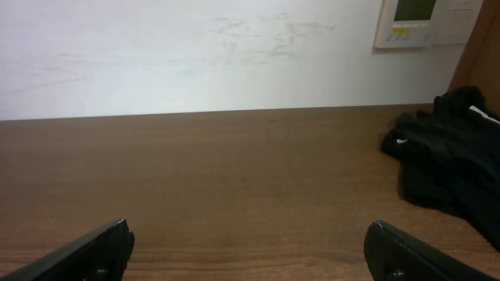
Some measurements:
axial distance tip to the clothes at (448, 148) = 11.2 inches
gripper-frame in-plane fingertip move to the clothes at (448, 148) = 12.4 inches right; 4.1 inches down
